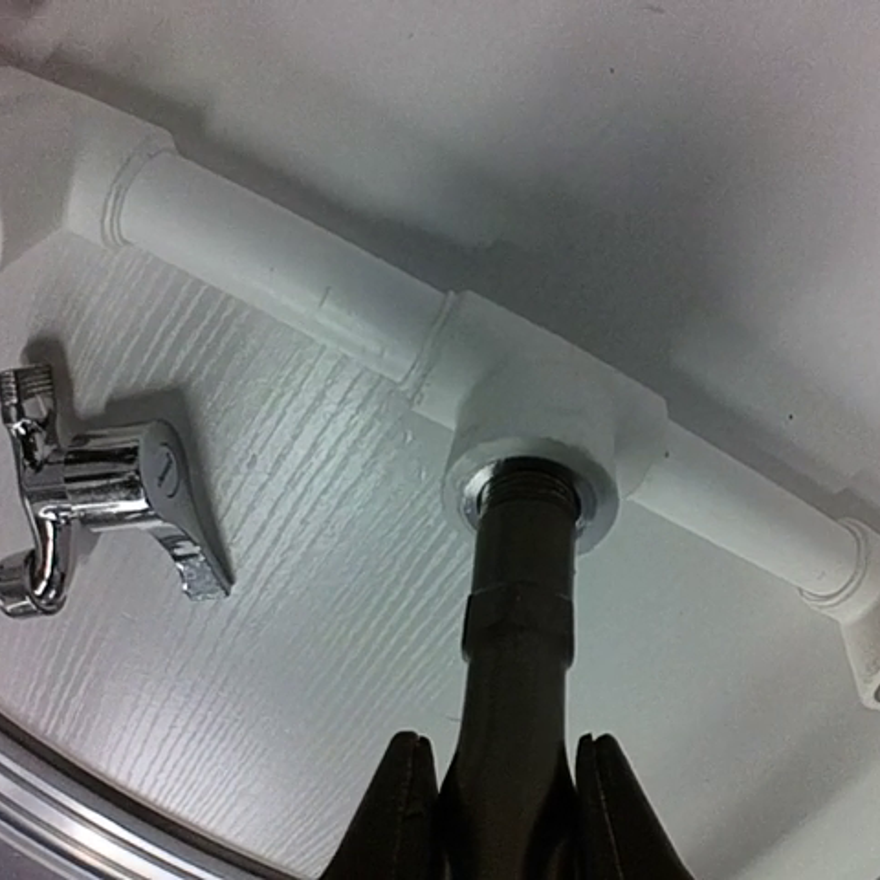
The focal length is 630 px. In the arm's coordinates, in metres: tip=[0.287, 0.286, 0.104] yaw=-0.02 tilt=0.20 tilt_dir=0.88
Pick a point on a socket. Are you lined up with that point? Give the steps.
Socket: at (470, 499)
Going straight down, the gripper lands at: (541, 757)
Error right in the picture ≈ -0.007 m
Error up in the picture ≈ 0.025 m
Picture right, in the arm's axes = (cos(yaw), sin(yaw)) = (cos(-0.02), sin(-0.02)) = (1.000, -0.020)
Picture up, in the arm's axes = (-sin(yaw), cos(yaw)) = (0.020, 1.000)
Move = error right × picture right + error up × picture up = -0.007 × (1.000, -0.020) + 0.025 × (0.020, 1.000) = (-0.007, 0.025) m
Target = tip + move = (0.287, 0.286) + (-0.007, 0.025) = (0.280, 0.311) m
Length of the move = √((-0.007)² + 0.025²) = 0.026 m
Lined up (within 0.02 m)? 0.026 ≥ 0.02, so no
